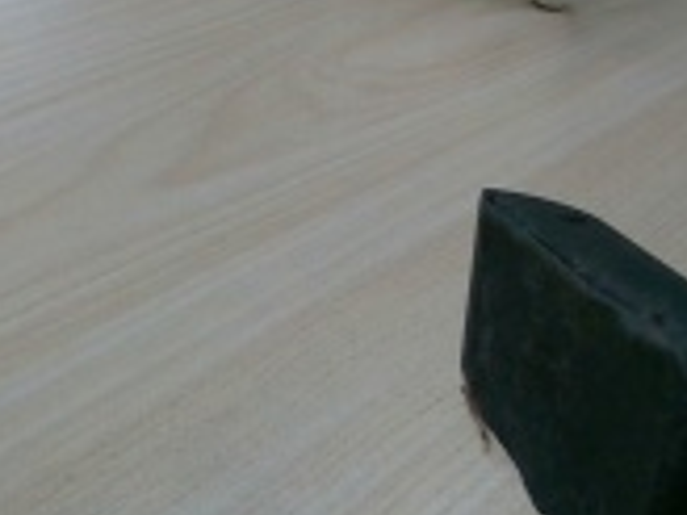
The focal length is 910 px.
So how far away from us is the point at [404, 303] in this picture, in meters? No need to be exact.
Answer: around 0.20 meters
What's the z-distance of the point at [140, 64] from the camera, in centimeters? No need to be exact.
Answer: around 26 centimeters
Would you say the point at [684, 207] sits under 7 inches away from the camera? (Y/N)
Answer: N
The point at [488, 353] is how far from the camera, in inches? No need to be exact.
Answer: around 4 inches
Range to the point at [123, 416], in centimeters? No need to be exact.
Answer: around 16 centimeters
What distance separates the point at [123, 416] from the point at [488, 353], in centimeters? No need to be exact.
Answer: around 8 centimeters
